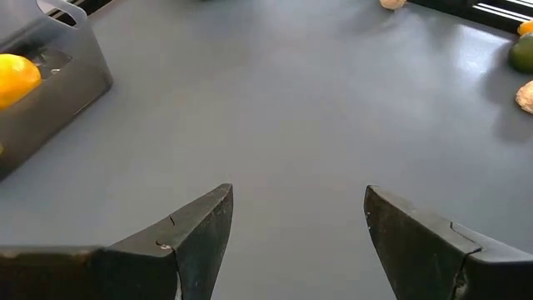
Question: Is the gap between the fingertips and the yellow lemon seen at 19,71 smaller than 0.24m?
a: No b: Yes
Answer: a: No

